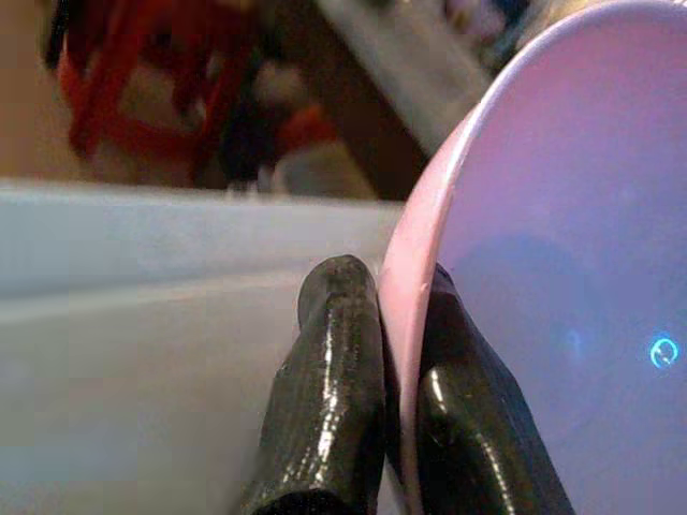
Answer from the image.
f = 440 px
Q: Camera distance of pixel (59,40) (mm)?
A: Roughly 1026 millimetres
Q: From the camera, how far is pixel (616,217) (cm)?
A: Roughly 14.1 centimetres
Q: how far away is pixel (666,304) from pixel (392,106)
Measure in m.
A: Roughly 0.298 metres
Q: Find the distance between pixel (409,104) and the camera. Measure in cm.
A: Roughly 37.8 centimetres
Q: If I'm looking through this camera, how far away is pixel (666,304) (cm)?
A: Roughly 14.7 centimetres
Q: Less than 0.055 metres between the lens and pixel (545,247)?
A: No
